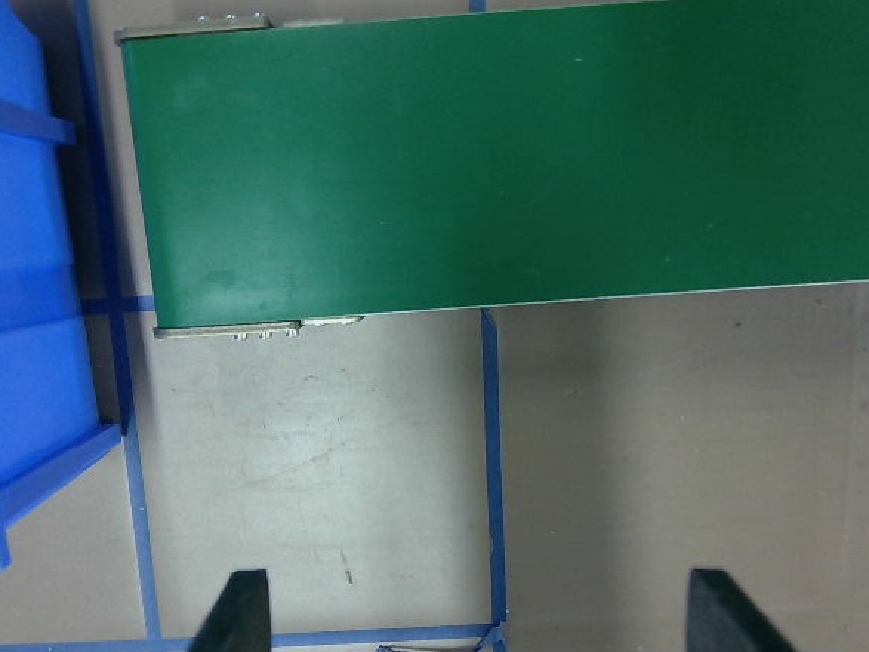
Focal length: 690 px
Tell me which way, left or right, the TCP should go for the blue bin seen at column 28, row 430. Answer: left
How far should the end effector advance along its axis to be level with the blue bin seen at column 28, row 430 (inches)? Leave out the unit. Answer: 8.1
